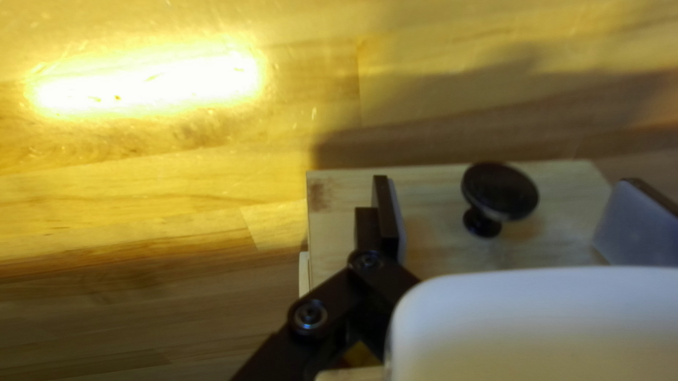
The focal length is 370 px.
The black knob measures 28 mm across.
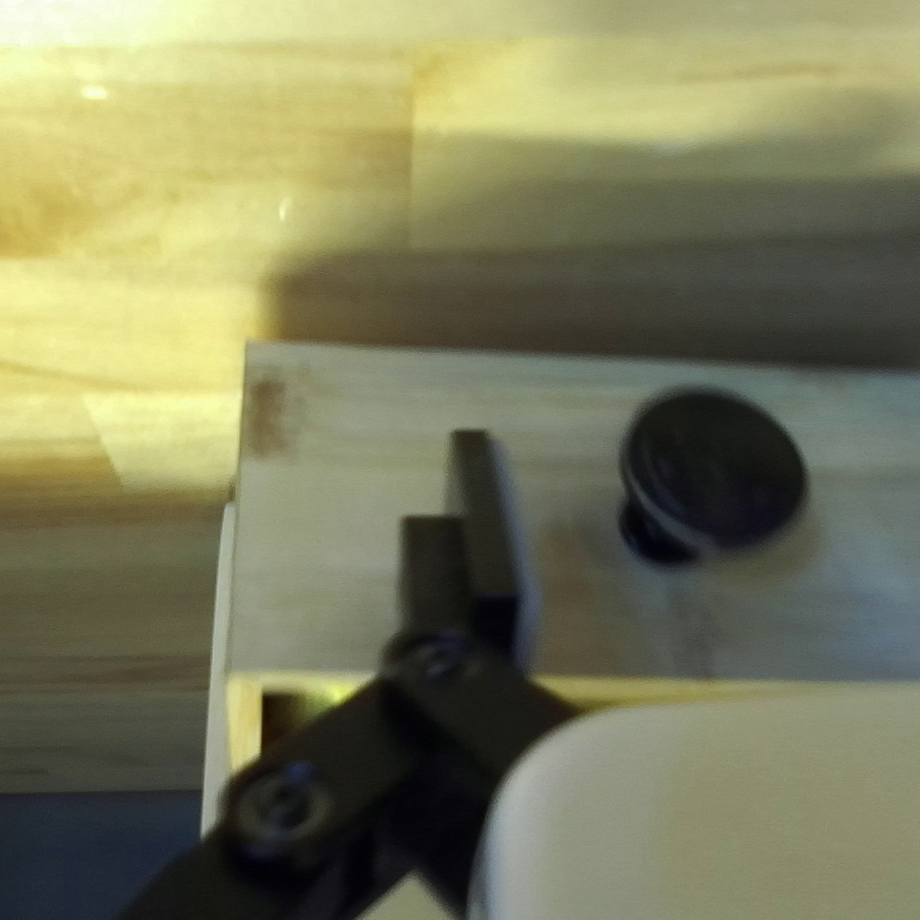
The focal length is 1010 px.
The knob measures 31 mm across.
